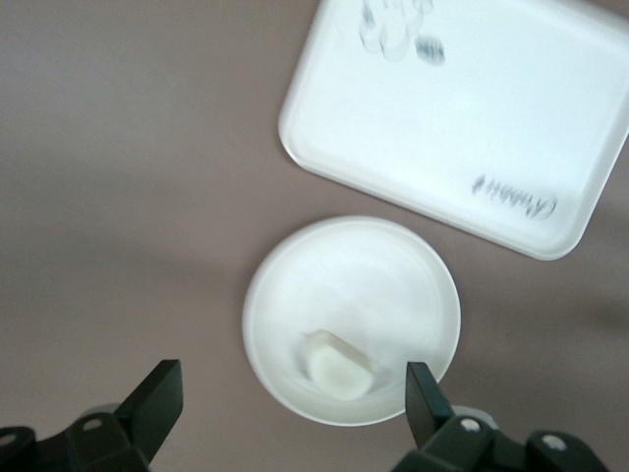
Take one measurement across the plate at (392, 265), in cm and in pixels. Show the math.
Actual size ≈ 20.4 cm
Edges: (268, 391), (433, 248)
Size in pixels = sqrt((433 - 268)^2 + (391 - 248)^2) = 218 px
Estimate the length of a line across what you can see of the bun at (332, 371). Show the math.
Actual size ≈ 4.9 cm
Edges: (320, 391), (350, 346)
Size in pixels = sqrt((350 - 320)^2 + (391 - 346)^2) = 54 px
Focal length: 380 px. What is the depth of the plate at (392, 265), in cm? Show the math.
Depth = focal length * actual size / size in pixels = 380 * 20.4 / 218 = 35.6 cm
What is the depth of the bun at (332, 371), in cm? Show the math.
Depth = focal length * actual size / size in pixels = 380 * 4.9 / 54 = 34.5 cm
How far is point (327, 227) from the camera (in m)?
0.348
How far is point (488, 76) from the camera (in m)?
0.343
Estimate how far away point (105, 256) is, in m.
0.348
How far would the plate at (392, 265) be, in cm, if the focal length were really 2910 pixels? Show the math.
Depth = focal length * actual size / size in pixels = 2910 * 20.4 / 218 = 272.3 cm
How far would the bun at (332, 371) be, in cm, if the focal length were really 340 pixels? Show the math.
Depth = focal length * actual size / size in pixels = 340 * 4.9 / 54 = 30.9 cm
